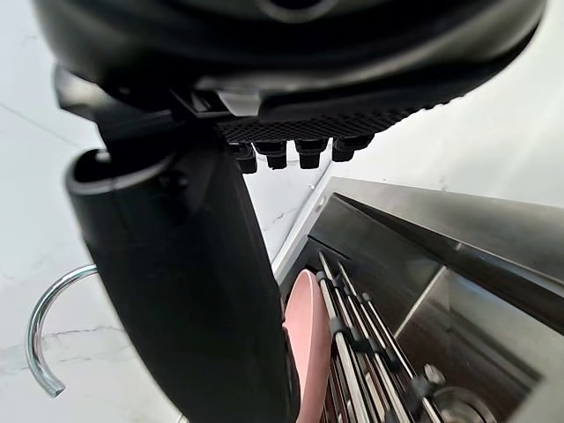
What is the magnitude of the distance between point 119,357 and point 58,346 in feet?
0.401

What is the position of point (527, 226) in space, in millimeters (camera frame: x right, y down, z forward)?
(89, 4, 98)

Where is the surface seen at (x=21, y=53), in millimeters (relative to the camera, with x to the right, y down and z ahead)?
(-436, -268, 426)

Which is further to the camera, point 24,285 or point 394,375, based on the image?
point 24,285

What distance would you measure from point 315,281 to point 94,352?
0.532m

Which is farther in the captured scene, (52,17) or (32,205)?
(32,205)

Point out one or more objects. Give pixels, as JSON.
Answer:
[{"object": "plate", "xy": [304, 339]}]

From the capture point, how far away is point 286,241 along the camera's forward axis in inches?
20.73

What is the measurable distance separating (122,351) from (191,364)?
625mm

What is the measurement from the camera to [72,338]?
535 mm

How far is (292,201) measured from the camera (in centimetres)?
53.0

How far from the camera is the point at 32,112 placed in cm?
44.7

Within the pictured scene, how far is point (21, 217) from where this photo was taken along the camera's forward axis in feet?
1.538

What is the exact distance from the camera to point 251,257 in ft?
0.205

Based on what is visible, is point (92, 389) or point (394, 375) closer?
point (394, 375)

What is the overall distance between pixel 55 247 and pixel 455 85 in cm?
63.8

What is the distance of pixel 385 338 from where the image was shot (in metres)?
0.211

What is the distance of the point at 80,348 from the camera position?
539 millimetres
